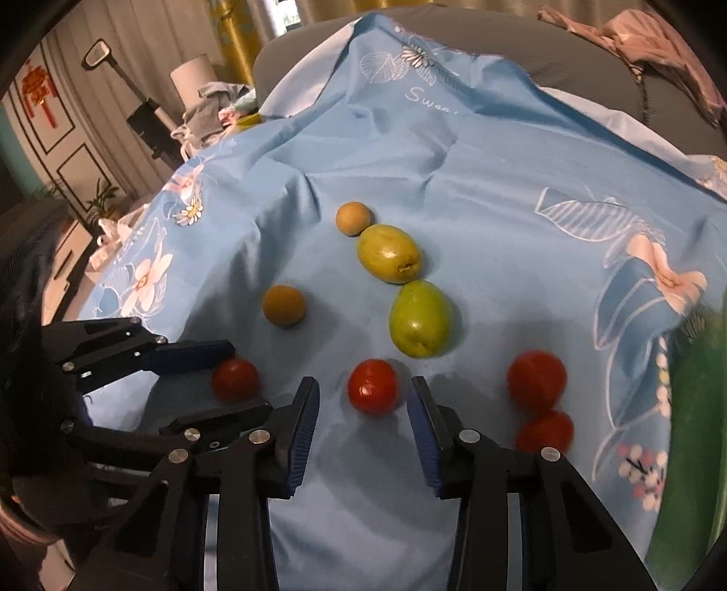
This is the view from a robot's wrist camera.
Between pixel (386, 328) and pixel (158, 239), the more distant from the lens is pixel (158, 239).
Pixel (196, 403) and pixel (488, 117) differ in depth, and the closer of them is pixel (196, 403).
Between pixel (488, 117) and pixel (335, 228), the distance is 311 mm.
In the real scene, pixel (196, 403) and pixel (397, 77) are separated by 490 mm, point to point.
Pixel (282, 351) is at a depth of 165 mm.
Between pixel (386, 328) and pixel (282, 351), the distance is 64 mm.
